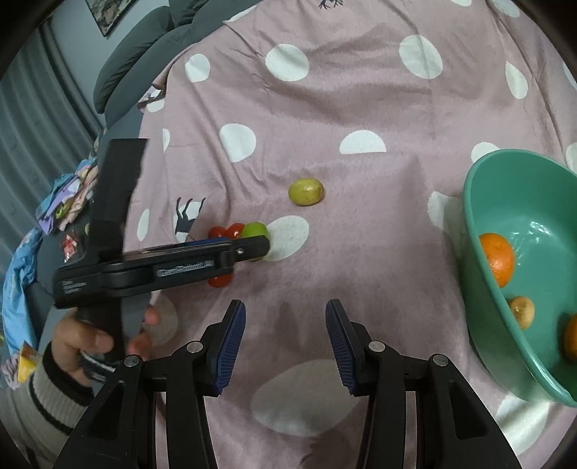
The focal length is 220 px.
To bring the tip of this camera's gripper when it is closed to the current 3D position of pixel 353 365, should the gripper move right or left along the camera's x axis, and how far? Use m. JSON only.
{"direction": "right", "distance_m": 0.023}

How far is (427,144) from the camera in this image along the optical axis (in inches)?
9.98

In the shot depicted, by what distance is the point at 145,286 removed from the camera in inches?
3.96

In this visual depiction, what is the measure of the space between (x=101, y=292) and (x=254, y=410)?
0.115 meters

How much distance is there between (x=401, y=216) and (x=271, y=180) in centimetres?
19.3

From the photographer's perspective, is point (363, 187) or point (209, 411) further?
point (363, 187)

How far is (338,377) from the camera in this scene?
5.08 inches

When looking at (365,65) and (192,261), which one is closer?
(192,261)

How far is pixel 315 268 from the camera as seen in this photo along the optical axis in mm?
212

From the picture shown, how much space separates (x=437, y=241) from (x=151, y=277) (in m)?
0.192

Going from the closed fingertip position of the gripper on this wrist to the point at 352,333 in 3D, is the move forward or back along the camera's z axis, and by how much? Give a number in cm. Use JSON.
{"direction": "back", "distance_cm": 4.3}

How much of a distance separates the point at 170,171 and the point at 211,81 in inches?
7.36

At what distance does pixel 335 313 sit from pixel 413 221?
0.127 metres

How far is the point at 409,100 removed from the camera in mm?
233

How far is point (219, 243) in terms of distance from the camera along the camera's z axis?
13.5cm

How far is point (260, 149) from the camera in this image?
0.320 meters

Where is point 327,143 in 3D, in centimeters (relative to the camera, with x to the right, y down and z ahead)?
(6.1, -15.6, 30.3)

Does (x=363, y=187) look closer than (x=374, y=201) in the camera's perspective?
No

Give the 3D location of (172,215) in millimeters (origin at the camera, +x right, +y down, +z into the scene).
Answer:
(-190, -53, 333)

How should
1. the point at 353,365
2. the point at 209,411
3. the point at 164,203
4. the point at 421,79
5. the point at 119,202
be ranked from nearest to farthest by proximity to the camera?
the point at 353,365 < the point at 119,202 < the point at 209,411 < the point at 421,79 < the point at 164,203

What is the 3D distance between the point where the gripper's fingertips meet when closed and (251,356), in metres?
0.074

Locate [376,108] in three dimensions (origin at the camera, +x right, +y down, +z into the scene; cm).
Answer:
(12.9, -20.2, 26.0)

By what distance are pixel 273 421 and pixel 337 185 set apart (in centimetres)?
26.1

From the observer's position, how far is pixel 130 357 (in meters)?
0.062

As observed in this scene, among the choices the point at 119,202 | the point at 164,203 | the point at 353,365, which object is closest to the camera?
the point at 353,365

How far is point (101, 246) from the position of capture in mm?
94

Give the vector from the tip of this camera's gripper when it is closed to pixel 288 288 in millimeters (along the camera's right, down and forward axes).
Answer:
(0, 3, 80)
